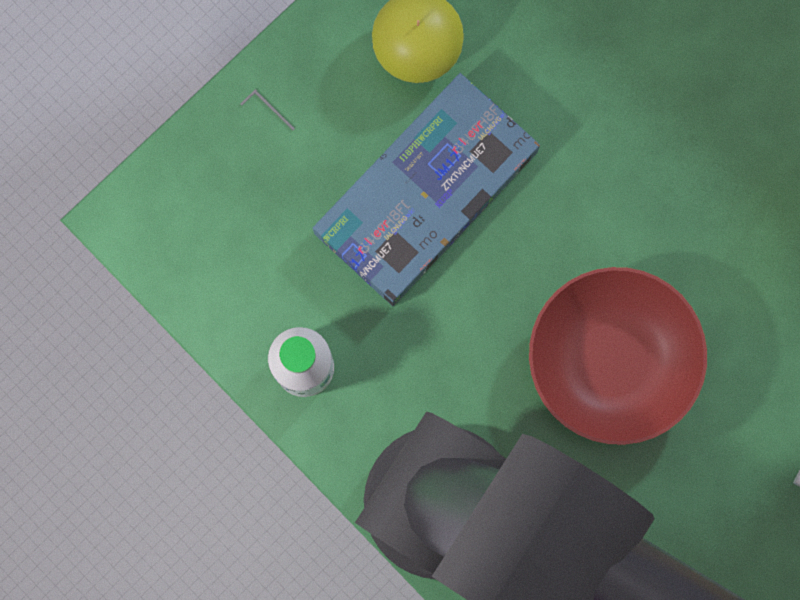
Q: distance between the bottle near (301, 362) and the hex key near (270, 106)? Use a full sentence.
Measured point to point, the bottle near (301, 362) and the hex key near (270, 106) are 0.27 m apart.
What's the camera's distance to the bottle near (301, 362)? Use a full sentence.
From where the picture was taken, the bottle near (301, 362) is about 1.47 m away.
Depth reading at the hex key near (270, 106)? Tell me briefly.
The hex key near (270, 106) sits 1.61 m from the camera.
